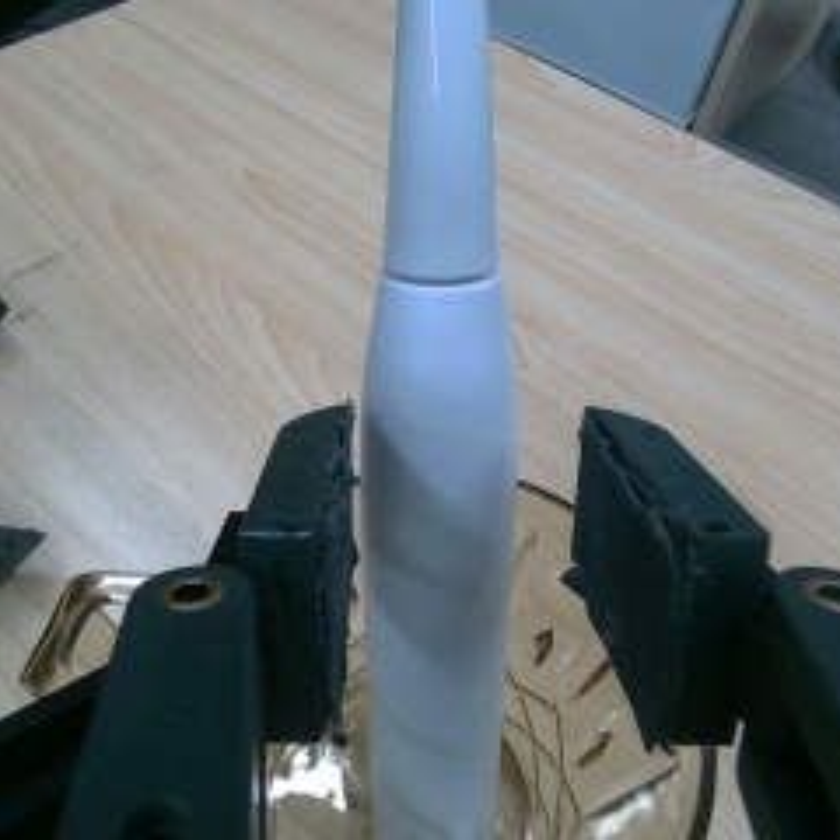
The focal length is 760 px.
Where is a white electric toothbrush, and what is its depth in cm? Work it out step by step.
Position in the image: (442, 365)
Edge pixels: (362, 420), (516, 420)
Span in pixels = 516 - 362 = 154 px
Actual span ≈ 2.0 cm
Distance from the camera = focal length · actual span / span in pixels = 760 · 2.0 / 154 = 9.9 cm
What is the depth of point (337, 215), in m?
0.317
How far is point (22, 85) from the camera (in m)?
0.357
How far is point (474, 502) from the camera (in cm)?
9.6
